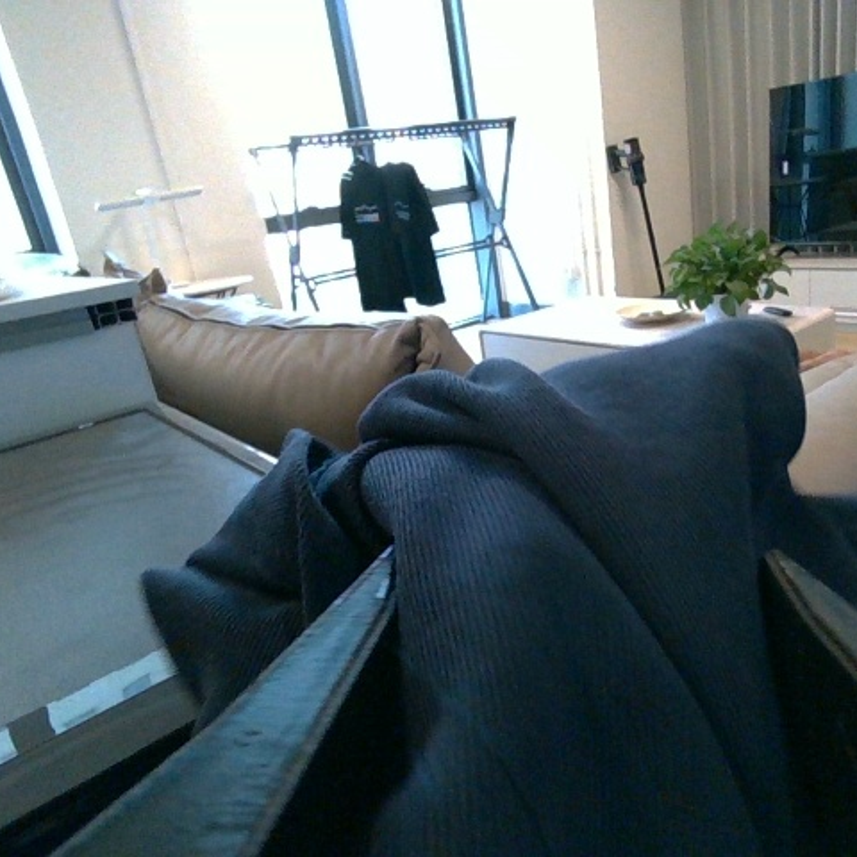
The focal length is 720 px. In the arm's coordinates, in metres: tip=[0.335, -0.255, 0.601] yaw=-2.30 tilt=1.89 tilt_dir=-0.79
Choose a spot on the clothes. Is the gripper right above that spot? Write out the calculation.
Clothes: at (581, 590)
Where the gripper would land: (580, 567)
Error right in the picture ≈ -0.002 m
Error up in the picture ≈ -0.019 m
Picture right, in the arm's axes = (cos(yaw), sin(yaw)) = (cos(-2.30), sin(-2.30)) = (-0.666, -0.746)
Picture up, in the arm's axes = (-sin(yaw), cos(yaw)) = (0.746, -0.666)
Move = error right · picture right + error up · picture up = -0.002 · (-0.666, -0.746) + (-0.019) · (0.746, -0.666) = (-0.013, 0.014) m
Target = tip + move = (0.335, -0.255) + (-0.013, 0.014) = (0.322, -0.241) m
Distance to move = √((-0.013)² + 0.014²) = 0.019 m
Lined up (within 0.02 m)? 0.019 < 0.02, so yes
